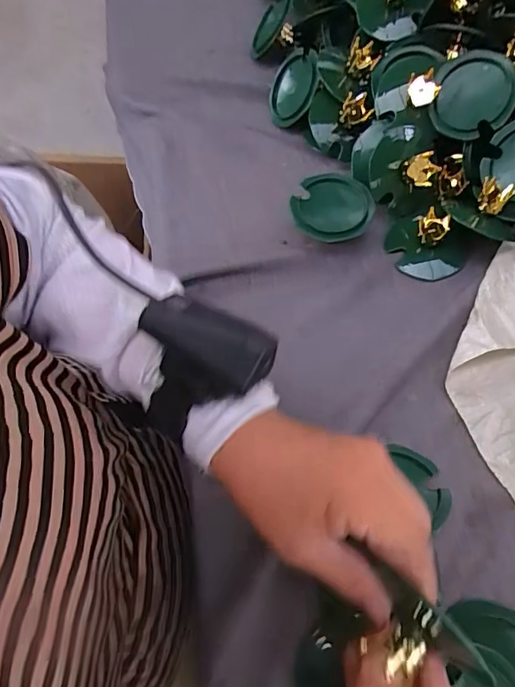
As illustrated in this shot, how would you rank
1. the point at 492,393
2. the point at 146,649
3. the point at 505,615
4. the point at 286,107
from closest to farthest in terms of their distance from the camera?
the point at 505,615, the point at 146,649, the point at 492,393, the point at 286,107

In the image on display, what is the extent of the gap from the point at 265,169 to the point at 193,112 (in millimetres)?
115

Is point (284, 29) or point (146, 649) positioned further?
point (284, 29)

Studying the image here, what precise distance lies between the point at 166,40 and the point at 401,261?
74.9 centimetres

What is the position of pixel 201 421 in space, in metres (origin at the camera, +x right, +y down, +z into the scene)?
(-0.029, 0.043, 0.252)

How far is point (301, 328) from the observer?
16.21 inches

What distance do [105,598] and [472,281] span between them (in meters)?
0.378

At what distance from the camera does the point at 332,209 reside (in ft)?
1.366

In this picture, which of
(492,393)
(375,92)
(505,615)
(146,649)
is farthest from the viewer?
(375,92)

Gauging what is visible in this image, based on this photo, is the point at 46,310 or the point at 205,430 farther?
the point at 46,310

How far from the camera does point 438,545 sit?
1.070ft

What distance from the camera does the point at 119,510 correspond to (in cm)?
27.3

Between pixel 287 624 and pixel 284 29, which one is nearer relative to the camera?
pixel 287 624

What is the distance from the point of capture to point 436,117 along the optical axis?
42.2 cm

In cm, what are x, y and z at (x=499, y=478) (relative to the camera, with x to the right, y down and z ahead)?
(18.6, 10.4, 34.2)

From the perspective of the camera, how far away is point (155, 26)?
35.24 inches

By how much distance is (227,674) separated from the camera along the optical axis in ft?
0.932

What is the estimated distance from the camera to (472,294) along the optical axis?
40.5 cm

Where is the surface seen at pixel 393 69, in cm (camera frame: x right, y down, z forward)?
(13.2, -26.0, 44.9)

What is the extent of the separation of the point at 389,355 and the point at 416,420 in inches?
2.29

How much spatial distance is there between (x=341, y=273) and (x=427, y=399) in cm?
13.4

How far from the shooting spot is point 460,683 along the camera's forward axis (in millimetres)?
272

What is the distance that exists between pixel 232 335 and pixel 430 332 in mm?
229
